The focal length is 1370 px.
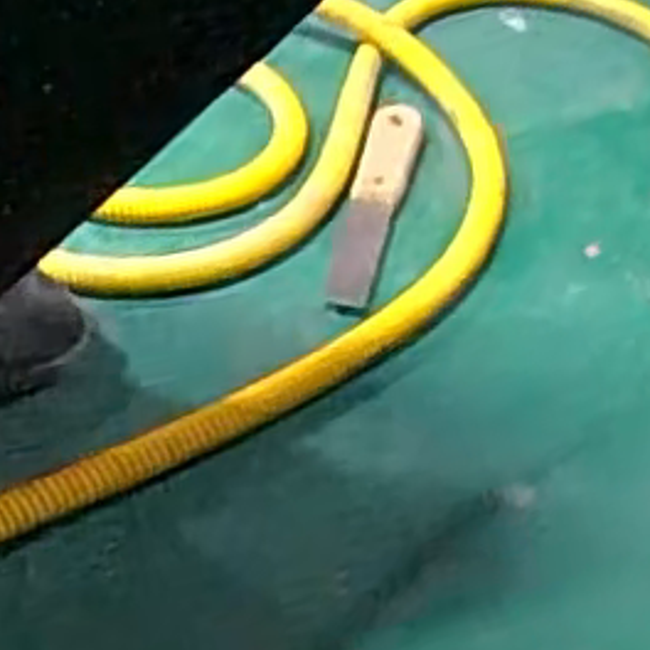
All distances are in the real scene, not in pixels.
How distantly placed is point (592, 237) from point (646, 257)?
1.26 inches

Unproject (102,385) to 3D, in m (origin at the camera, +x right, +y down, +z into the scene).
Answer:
(-0.107, 0.029, 0.660)

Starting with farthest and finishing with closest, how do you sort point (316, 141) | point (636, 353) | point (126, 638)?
1. point (316, 141)
2. point (636, 353)
3. point (126, 638)

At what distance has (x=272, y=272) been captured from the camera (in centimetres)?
73.2

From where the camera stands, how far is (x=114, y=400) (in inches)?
25.88

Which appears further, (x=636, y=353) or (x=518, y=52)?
(x=518, y=52)

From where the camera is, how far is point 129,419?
651mm

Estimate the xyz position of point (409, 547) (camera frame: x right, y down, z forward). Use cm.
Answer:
(3.7, 9.8, 60.3)

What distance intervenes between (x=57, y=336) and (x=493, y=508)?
225mm

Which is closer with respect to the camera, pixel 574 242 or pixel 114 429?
pixel 114 429

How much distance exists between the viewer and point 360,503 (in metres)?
0.615

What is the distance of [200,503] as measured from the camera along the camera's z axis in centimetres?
59.4

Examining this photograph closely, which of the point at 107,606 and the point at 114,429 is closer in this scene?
the point at 107,606

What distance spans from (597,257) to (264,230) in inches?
7.32

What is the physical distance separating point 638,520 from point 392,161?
0.267m

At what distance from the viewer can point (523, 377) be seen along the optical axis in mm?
693

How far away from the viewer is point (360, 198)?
2.535ft

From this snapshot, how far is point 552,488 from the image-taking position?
63.9 cm

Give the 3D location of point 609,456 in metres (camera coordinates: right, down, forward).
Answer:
(0.137, 0.064, 0.664)

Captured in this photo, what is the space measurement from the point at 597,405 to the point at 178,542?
23.3 cm

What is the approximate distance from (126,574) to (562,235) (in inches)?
13.54

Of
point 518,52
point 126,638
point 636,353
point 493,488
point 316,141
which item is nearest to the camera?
point 126,638

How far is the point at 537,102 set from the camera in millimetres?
905
